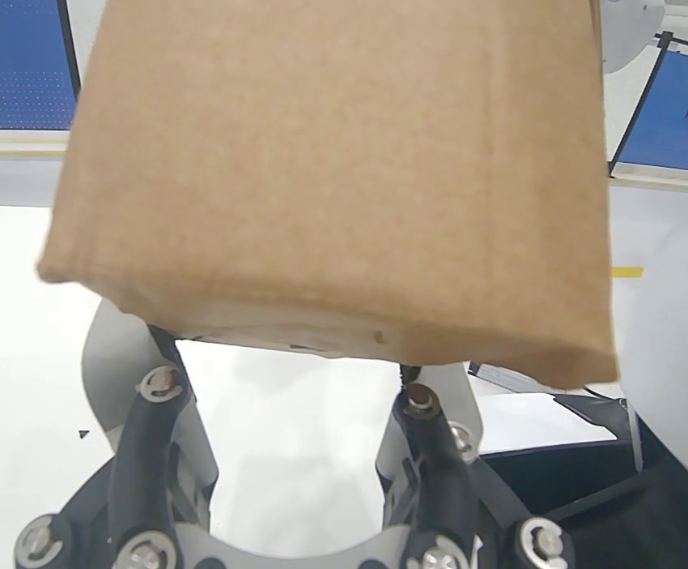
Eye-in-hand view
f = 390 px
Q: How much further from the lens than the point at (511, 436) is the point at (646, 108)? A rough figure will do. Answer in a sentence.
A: It's 274 centimeters farther away.
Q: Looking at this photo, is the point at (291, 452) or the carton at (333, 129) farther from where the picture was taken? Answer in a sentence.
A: The point at (291, 452) is the farther one.
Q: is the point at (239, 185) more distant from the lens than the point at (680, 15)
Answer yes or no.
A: no
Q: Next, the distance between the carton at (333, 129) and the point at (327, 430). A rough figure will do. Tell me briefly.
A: Estimated: 30 centimeters.
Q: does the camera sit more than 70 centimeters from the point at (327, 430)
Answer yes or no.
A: no
